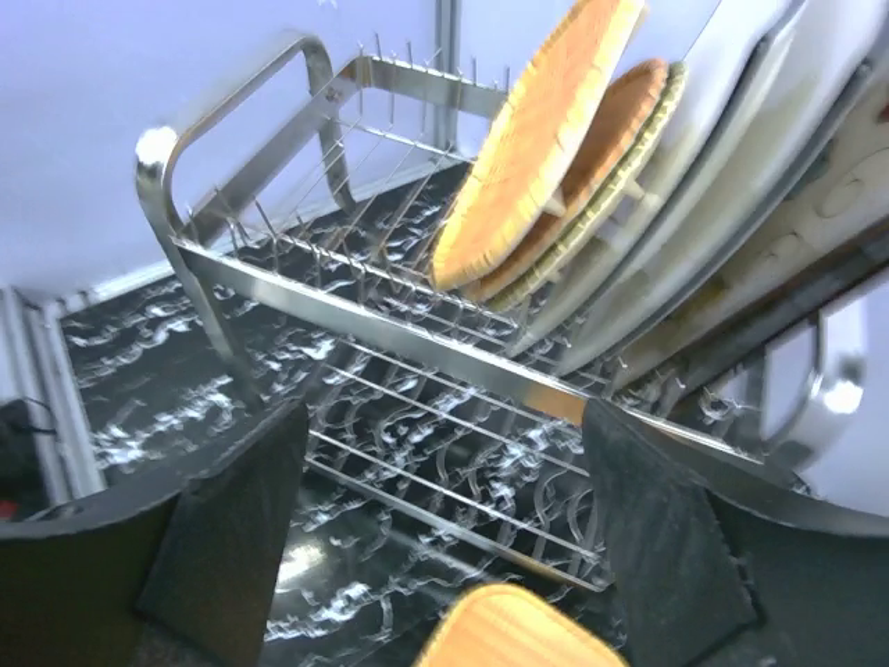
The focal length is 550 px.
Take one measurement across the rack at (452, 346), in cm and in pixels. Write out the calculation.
Actual span ~ 51.5 cm
Edge pixels: (285, 34), (481, 547)
Span in pixels = sqrt((481 - 285)**2 + (547 - 34)**2) = 549 px
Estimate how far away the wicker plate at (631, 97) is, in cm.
29.0
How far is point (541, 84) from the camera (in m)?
0.376
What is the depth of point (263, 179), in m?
0.403
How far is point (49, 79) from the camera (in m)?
0.619
